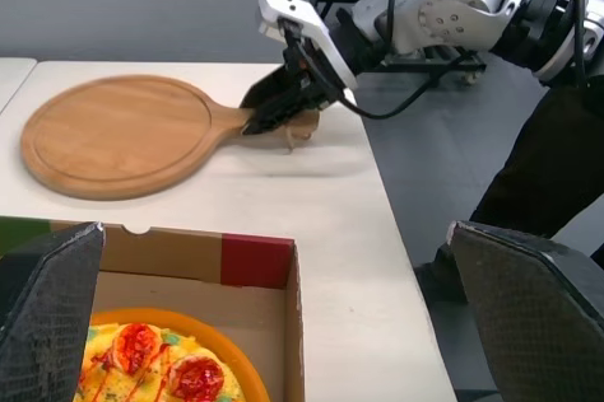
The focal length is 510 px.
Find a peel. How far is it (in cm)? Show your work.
Pixel: (130, 132)
Edge pixels: (21, 137), (237, 137)
Size in pixels = 237 - 21 = 216 px
True size ≈ 20.8 cm
Distance = focal length × true size / size in pixels = 510 × 20.8 / 216 = 49.1 cm
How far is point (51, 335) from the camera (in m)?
0.074
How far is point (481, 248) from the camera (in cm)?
9.2
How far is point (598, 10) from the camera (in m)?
0.347
